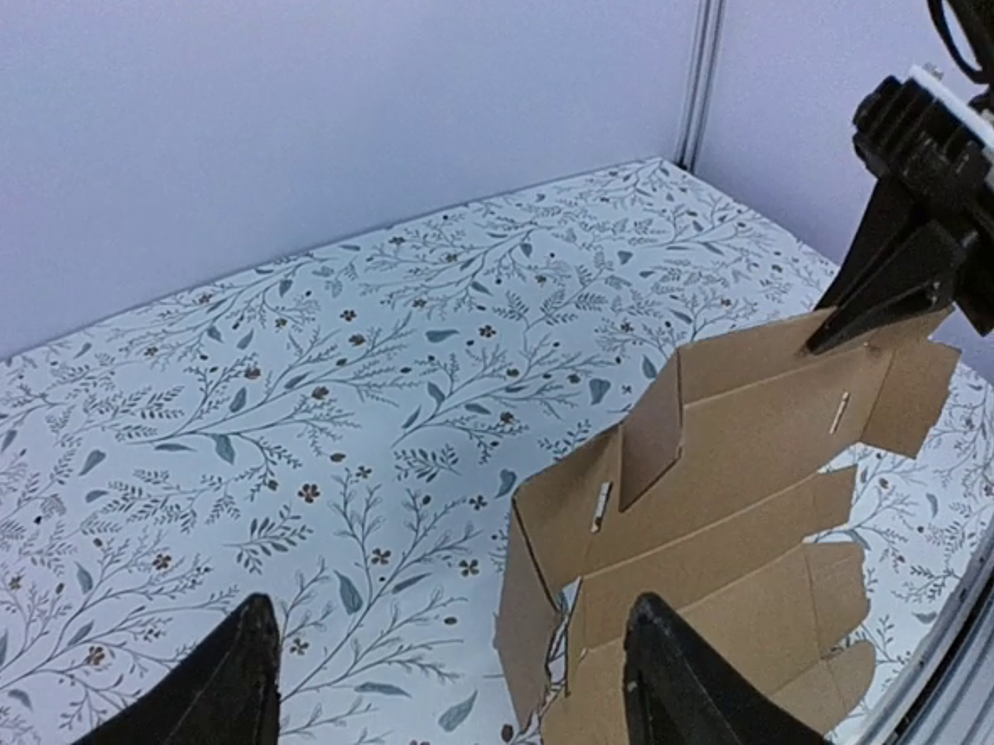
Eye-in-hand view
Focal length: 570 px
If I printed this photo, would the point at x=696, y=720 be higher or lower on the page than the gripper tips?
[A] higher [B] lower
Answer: [B] lower
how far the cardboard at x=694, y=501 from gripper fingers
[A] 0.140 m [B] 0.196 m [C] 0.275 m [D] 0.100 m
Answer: [B] 0.196 m
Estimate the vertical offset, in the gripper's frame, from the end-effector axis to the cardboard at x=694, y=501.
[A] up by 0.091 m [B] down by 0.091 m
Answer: [B] down by 0.091 m
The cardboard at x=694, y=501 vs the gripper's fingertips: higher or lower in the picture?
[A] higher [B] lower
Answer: [A] higher
